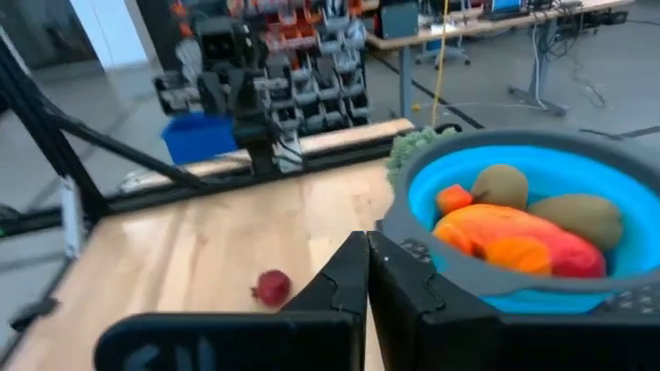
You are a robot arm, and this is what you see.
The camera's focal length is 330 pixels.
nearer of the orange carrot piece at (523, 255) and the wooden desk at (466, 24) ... the orange carrot piece
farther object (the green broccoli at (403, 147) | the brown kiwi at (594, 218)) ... the green broccoli
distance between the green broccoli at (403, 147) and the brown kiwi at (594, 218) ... 29.3 cm
